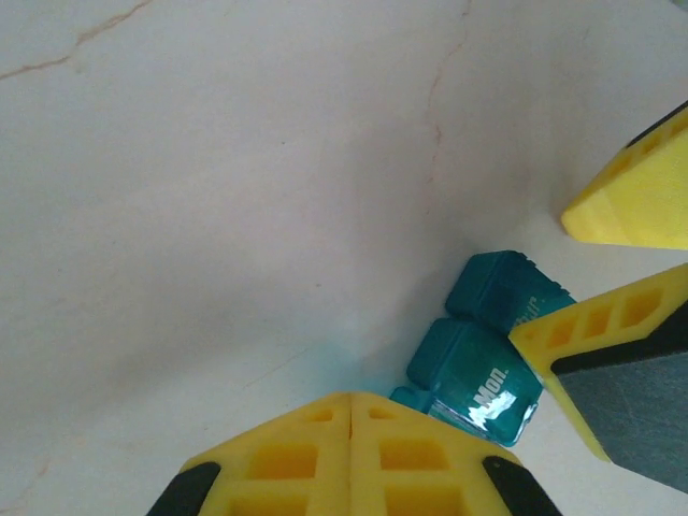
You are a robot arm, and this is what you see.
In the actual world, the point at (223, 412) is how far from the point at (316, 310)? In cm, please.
4.4 centimetres.
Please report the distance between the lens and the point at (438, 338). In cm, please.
14.5 centimetres.
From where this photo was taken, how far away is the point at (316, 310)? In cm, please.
14.5 centimetres.
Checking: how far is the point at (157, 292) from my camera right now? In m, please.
0.129 metres.
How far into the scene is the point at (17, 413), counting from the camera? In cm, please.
11.7 centimetres.
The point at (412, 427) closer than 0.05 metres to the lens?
No.
